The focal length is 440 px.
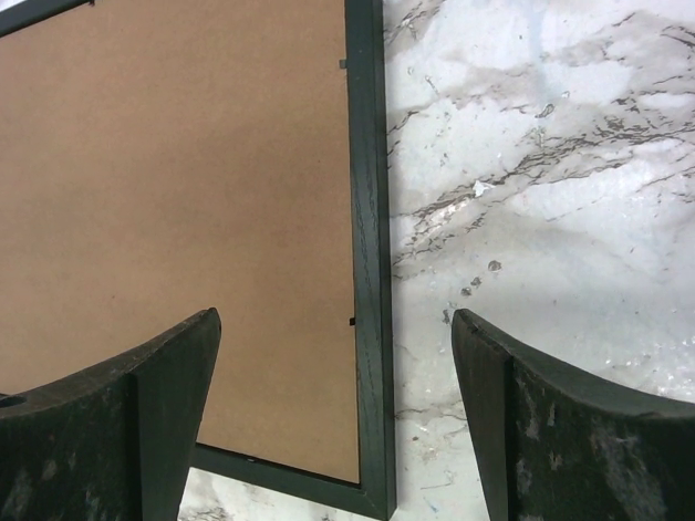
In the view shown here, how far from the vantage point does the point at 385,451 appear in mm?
224

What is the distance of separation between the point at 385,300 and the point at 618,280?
4.16 inches

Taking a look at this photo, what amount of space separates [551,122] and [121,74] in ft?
0.91

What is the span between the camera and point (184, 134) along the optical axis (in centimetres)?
27.5

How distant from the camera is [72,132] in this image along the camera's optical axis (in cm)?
32.4

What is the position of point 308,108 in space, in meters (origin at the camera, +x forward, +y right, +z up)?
(0.233, -0.021, 0.081)

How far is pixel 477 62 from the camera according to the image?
0.20 m

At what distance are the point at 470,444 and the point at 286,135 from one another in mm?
190

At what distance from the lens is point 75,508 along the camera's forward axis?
0.07 m

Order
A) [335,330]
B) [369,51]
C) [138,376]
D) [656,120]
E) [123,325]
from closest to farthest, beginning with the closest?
[138,376], [656,120], [369,51], [335,330], [123,325]

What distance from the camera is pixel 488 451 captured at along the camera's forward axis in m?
0.11

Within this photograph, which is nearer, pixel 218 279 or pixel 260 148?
pixel 260 148

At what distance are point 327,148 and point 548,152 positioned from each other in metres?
0.11

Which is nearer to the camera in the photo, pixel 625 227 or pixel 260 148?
pixel 625 227

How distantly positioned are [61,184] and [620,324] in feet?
1.25

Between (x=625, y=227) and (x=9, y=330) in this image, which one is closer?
(x=625, y=227)

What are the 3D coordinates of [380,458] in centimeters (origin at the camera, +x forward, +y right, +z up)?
(22.6, 1.7, -10.4)

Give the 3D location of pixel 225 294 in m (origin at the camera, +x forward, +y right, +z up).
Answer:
(0.269, -0.075, -0.021)

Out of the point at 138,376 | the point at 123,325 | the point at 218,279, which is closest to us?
the point at 138,376

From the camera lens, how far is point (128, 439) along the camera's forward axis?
9.0cm

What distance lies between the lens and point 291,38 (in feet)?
0.77

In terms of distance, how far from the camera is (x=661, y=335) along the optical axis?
0.583 feet

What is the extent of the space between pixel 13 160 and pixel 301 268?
0.958ft
